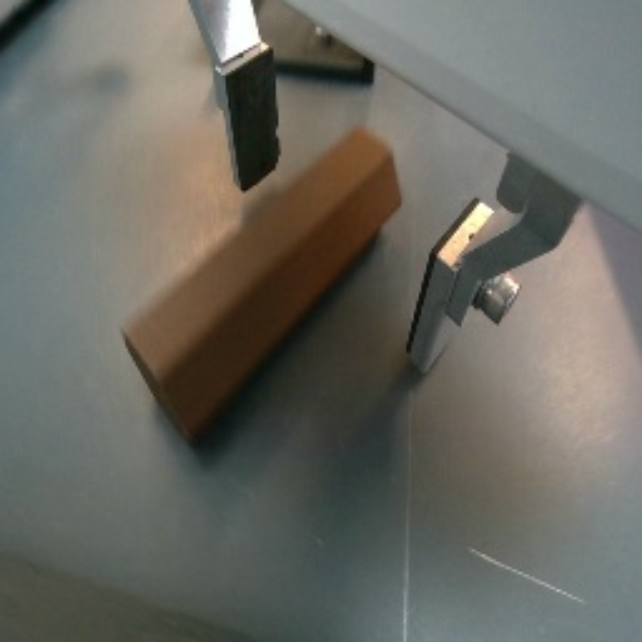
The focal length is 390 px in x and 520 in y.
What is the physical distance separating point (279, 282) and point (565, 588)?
0.331ft

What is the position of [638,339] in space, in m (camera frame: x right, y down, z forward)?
(0.117, 0.005, 0.139)

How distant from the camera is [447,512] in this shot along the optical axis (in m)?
0.112

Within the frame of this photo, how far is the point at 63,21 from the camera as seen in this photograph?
0.256 m

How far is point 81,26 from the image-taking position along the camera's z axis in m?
0.253

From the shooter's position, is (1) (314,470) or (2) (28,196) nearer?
(1) (314,470)

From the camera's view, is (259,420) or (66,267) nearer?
(259,420)

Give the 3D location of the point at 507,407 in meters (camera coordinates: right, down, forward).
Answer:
(0.063, 0.021, 0.127)

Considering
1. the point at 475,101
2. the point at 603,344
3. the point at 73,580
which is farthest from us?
the point at 603,344

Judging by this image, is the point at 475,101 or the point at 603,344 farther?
the point at 603,344

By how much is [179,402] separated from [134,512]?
30 mm

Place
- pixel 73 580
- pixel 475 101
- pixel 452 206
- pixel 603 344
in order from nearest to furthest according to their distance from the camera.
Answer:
pixel 475 101, pixel 73 580, pixel 603 344, pixel 452 206

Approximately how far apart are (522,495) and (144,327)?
11.4 centimetres

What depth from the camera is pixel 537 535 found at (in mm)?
108

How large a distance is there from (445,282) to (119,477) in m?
0.104

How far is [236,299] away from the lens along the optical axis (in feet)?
0.370

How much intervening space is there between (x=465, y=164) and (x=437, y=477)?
12.1 centimetres

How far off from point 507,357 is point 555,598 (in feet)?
0.186

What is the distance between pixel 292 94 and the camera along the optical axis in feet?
0.703

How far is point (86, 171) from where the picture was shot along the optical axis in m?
0.183

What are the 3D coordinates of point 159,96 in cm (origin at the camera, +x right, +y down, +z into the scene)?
(-8.5, -9.2, 21.3)

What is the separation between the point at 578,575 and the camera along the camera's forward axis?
0.104 meters

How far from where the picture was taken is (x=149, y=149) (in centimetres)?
19.1
